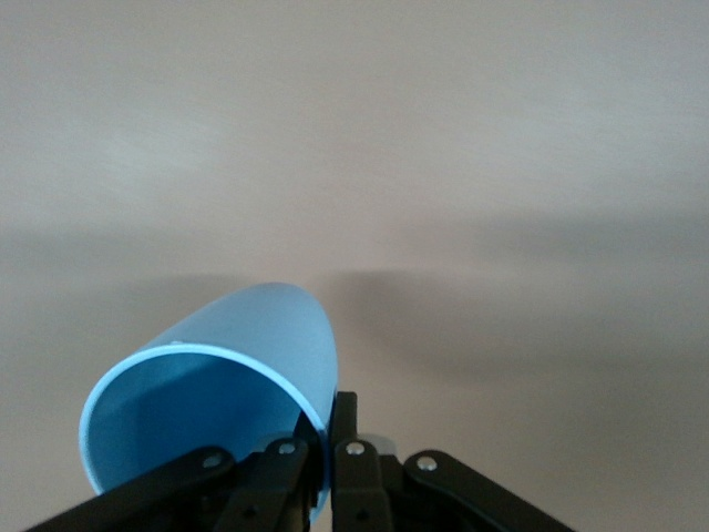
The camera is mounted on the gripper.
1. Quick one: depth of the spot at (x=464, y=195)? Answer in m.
Around 0.308 m.
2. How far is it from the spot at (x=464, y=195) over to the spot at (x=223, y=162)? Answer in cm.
Around 17.3 cm.
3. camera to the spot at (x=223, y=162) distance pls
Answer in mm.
Around 302 mm.
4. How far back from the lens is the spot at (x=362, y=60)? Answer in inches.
Around 11.4 in.
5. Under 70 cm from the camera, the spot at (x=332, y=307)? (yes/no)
Yes.
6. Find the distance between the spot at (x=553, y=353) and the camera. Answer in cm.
Around 33.1 cm.
